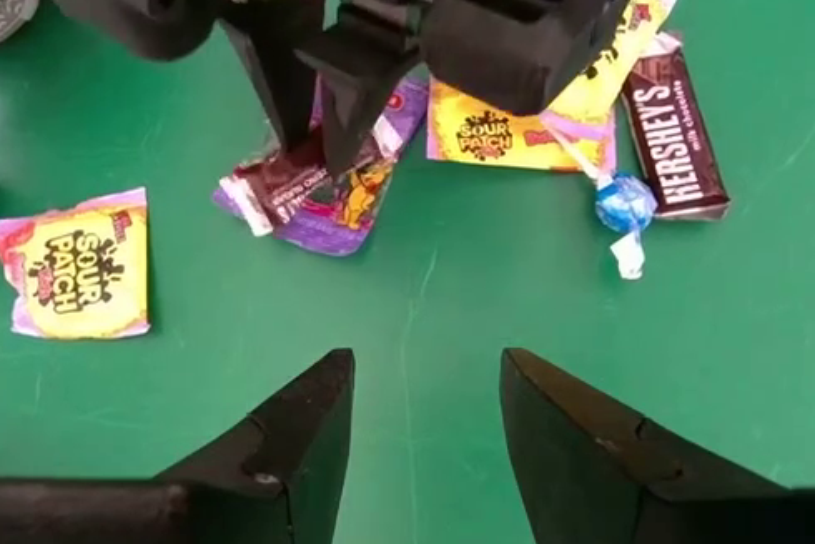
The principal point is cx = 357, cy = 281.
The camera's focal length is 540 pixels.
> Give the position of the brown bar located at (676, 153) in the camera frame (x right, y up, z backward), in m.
(0.128, 0.051, -0.215)
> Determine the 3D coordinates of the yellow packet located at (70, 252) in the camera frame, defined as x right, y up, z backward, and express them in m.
(-0.134, 0.014, -0.250)
